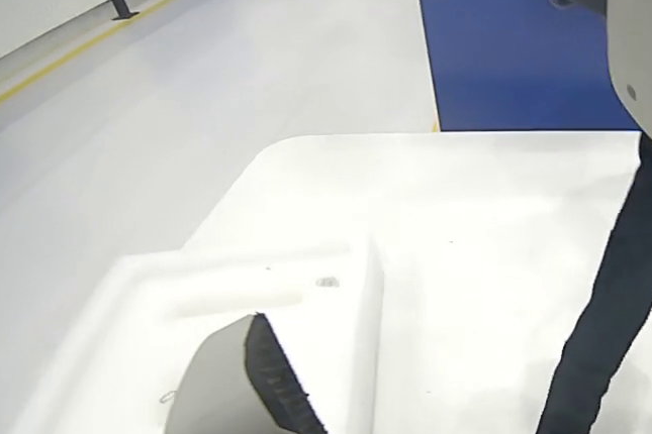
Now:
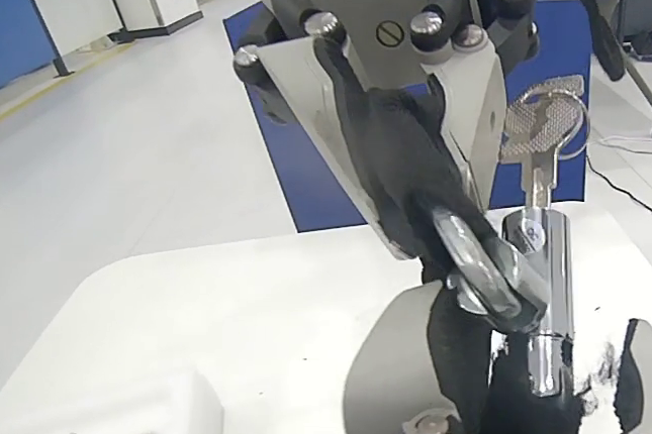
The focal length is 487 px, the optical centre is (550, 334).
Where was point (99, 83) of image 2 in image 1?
out of view
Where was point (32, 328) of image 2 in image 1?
[185, 200]
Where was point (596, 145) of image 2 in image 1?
out of view
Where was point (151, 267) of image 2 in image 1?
[319, 146]
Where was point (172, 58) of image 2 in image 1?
out of view
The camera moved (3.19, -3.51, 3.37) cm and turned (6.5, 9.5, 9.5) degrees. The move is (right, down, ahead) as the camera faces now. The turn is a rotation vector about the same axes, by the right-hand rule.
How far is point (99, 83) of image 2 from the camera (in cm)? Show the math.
Same point in image 1: out of view, so can't triangulate
Estimated depth ≈ 345.8 cm
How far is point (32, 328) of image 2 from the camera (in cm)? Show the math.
Same point in image 1: (185, 200)
Lens distortion: too large to triangulate
Estimated depth ≈ 136.6 cm
